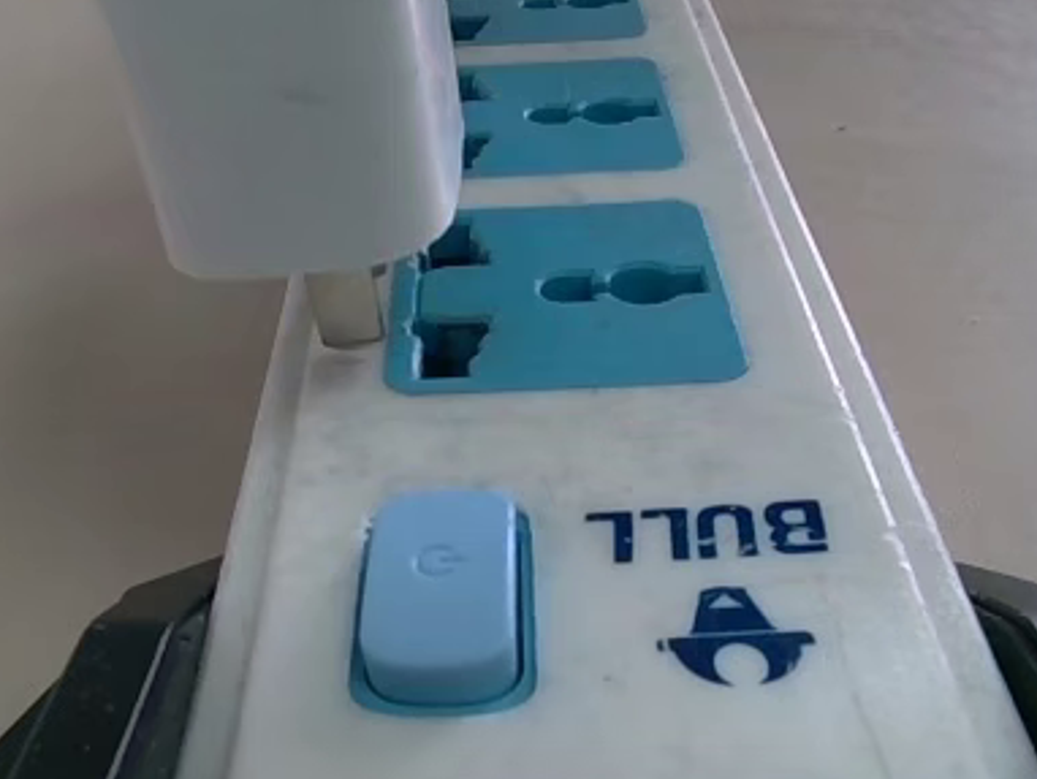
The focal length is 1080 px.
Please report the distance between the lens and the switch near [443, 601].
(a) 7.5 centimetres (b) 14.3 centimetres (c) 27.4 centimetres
a
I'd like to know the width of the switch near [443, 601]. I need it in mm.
11 millimetres.
